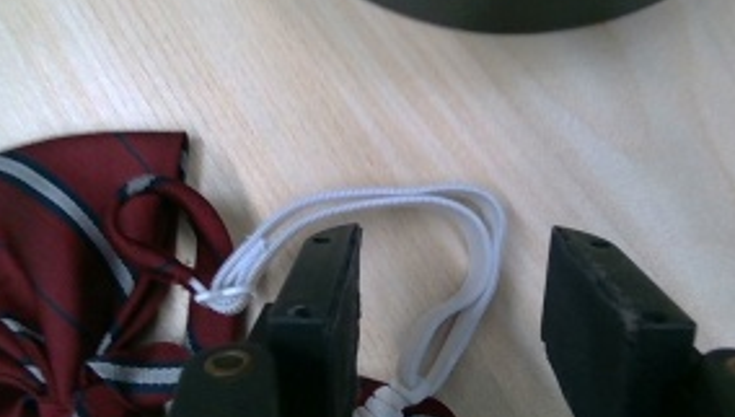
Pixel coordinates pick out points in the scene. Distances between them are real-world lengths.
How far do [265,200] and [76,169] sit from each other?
43 millimetres

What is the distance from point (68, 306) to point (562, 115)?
4.63 inches

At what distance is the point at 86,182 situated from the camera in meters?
0.132

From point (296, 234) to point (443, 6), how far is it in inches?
2.41

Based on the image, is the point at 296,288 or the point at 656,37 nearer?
the point at 296,288

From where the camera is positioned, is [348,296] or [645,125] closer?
[348,296]

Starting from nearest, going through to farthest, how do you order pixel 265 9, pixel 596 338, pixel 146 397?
pixel 596 338 < pixel 146 397 < pixel 265 9

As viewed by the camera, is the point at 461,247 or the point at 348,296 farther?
the point at 461,247

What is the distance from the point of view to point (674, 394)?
67 millimetres

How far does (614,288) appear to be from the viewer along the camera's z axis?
73mm

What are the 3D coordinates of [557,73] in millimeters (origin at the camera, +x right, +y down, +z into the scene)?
(45, -32, 132)

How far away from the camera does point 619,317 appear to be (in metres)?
0.069

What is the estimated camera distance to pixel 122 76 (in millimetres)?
142

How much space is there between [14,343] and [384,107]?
0.097 meters

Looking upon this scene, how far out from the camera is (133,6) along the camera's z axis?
0.144 metres

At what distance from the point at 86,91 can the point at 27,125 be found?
17mm

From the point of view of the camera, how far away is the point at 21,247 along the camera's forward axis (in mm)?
128

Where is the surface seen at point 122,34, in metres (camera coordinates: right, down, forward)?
(-0.060, -0.043, 0.144)

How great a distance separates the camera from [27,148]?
5.37 inches

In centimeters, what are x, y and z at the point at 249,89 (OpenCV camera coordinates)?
(-2.8, -2.9, 13.8)

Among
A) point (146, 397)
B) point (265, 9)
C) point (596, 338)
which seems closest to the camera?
point (596, 338)

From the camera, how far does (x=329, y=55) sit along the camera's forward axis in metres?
0.137

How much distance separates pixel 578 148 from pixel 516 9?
0.114 feet
